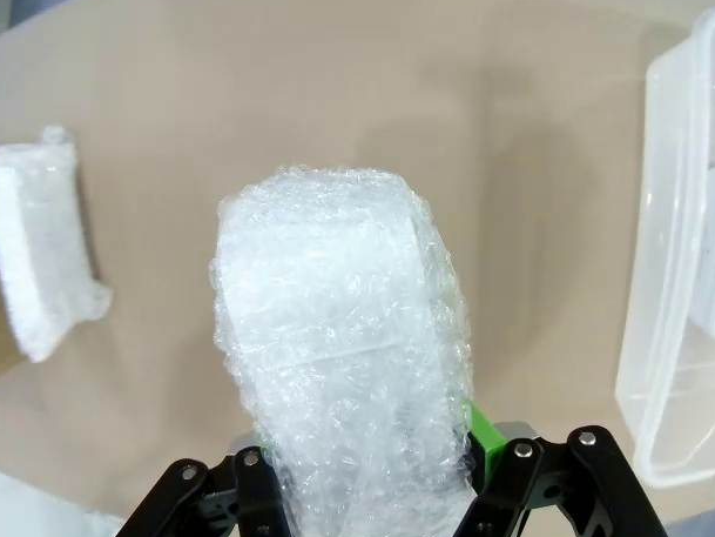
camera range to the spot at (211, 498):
95 millimeters
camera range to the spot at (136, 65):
285 millimeters
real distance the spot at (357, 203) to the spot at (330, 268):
15 millimeters
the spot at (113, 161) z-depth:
309 millimeters
